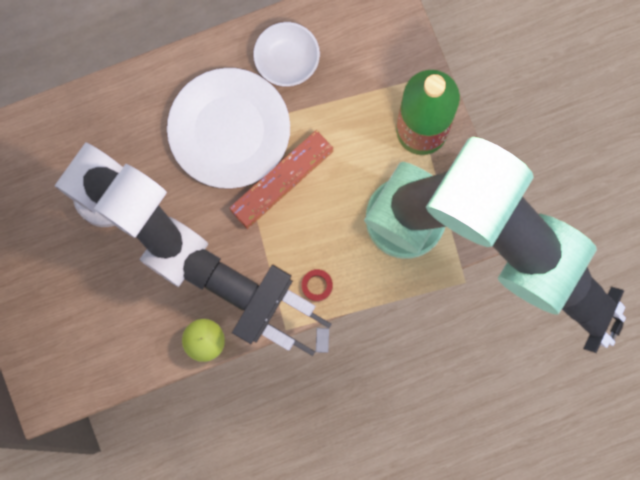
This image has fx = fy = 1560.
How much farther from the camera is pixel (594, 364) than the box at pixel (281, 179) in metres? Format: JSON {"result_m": 0.84}
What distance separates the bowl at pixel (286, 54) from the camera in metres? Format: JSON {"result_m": 2.65}
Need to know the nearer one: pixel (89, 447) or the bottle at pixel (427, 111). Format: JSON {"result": "bottle at pixel (427, 111)"}
